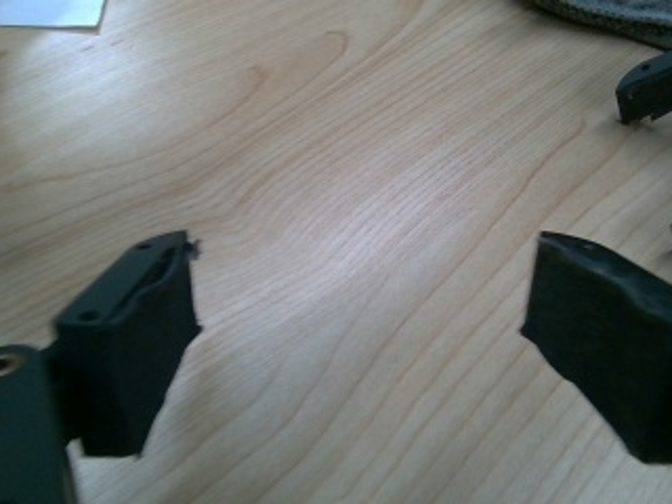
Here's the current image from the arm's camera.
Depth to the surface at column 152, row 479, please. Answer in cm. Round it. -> 11 centimetres
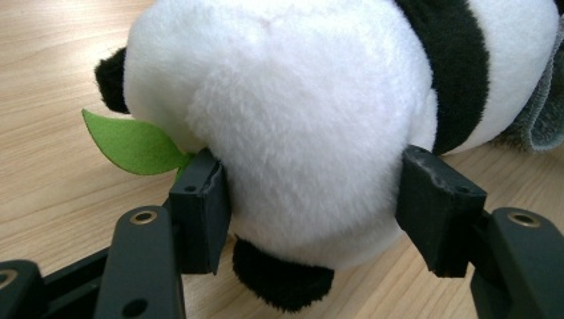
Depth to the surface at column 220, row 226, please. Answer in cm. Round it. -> 8 centimetres
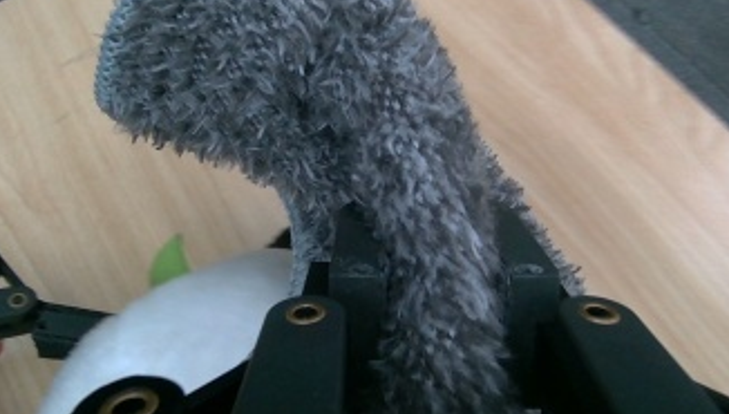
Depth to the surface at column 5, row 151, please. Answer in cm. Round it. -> 28 centimetres
